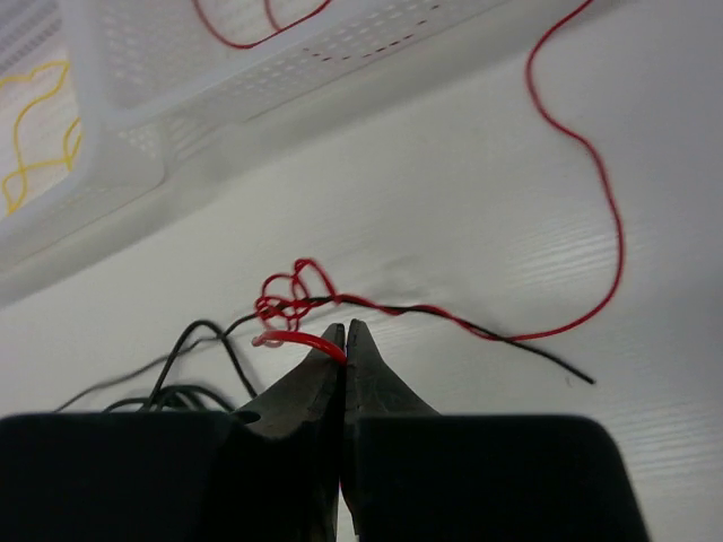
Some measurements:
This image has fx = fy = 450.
closer to camera: the surface at [36, 307] or the surface at [341, 102]? the surface at [341, 102]
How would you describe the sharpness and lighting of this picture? Slightly soft and grainy, dimly lit
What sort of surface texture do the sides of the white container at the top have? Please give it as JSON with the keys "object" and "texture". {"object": "white container", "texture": "perforated with small holes"}
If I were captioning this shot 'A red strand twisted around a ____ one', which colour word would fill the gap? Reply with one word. Black
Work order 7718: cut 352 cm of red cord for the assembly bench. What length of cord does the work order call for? 352 cm
